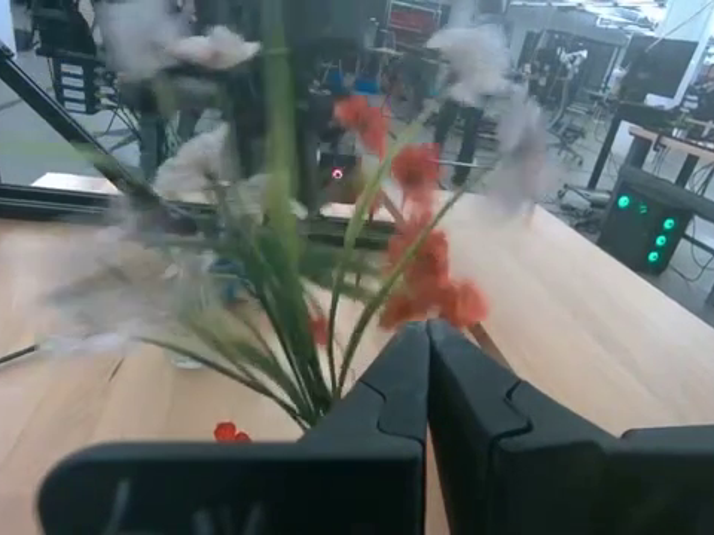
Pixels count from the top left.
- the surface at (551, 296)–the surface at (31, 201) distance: 64.5 cm
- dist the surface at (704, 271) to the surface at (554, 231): 329.7 cm
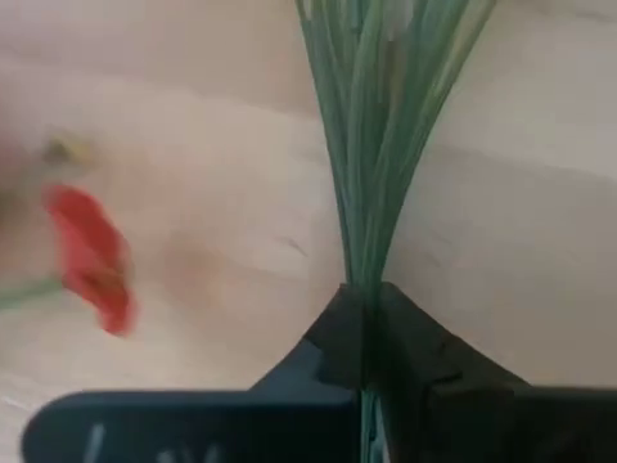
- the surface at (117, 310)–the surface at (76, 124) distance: 6.2 cm
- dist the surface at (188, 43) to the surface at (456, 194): 9.6 cm
